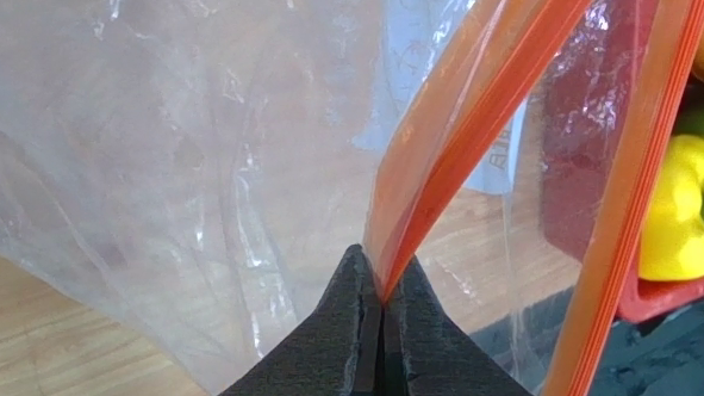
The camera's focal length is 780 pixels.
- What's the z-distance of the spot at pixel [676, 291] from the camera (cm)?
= 39.1
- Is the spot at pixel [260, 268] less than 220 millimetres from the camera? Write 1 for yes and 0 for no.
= 0
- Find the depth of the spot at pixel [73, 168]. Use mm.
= 310
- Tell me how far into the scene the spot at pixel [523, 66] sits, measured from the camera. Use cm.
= 12.1
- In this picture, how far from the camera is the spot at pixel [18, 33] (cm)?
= 28.5
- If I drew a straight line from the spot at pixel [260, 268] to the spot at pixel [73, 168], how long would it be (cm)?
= 9.7
